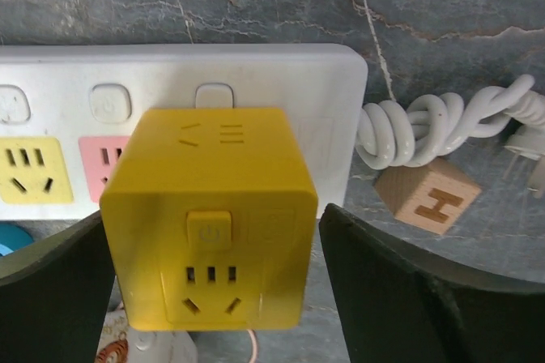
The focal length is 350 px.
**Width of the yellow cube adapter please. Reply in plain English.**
The real width of the yellow cube adapter is roughly 5.9 centimetres.

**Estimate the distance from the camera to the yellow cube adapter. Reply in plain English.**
The depth of the yellow cube adapter is 9.4 centimetres.

